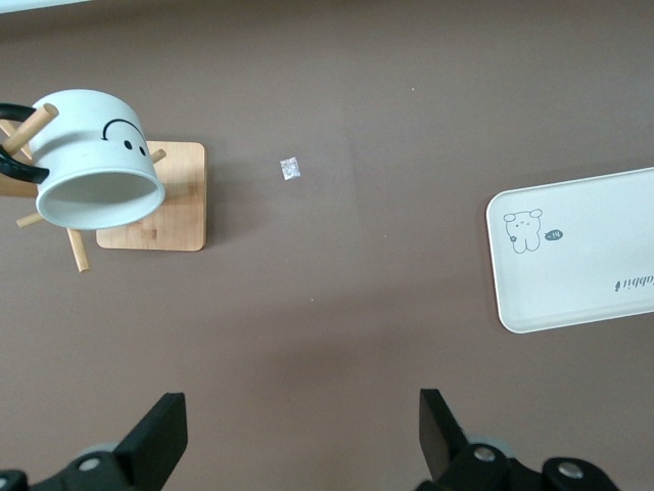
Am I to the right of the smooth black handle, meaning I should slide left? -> Yes
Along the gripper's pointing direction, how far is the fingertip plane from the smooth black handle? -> 122 mm
